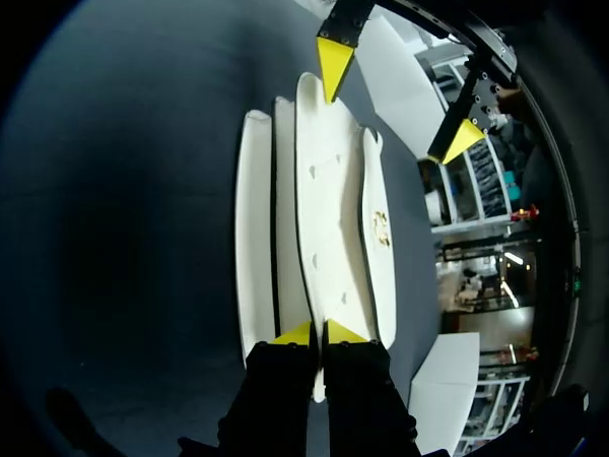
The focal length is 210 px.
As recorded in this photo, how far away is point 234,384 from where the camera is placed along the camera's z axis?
109mm

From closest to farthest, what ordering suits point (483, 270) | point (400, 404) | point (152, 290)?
point (400, 404)
point (152, 290)
point (483, 270)

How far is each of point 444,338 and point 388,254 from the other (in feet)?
1.89

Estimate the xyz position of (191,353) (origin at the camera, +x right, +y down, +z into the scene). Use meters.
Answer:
(-0.067, 0.071, 0.097)

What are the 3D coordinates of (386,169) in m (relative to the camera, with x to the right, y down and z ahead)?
(0.147, -0.110, 0.363)

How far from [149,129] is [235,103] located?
7.8 cm

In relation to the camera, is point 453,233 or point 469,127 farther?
point 453,233

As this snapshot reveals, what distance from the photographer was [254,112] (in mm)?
160

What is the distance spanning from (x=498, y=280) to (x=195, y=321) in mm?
3655

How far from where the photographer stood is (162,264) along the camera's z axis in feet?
0.33

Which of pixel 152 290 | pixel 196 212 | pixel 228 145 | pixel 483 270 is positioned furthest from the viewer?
pixel 483 270

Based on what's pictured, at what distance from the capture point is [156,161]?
0.339 ft

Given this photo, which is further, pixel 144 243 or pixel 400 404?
pixel 144 243

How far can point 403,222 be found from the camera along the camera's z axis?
0.38m

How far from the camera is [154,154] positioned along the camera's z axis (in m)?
0.10

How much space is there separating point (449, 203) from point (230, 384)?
8.641 ft

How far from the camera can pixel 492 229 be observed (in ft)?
5.76

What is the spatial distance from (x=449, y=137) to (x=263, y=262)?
0.492ft

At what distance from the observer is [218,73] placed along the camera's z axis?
14.2cm

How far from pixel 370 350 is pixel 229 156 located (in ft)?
0.48

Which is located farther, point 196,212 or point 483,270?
point 483,270

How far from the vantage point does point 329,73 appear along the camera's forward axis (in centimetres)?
9.4

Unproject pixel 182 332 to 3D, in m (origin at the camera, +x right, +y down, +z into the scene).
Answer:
(-0.070, 0.057, 0.098)
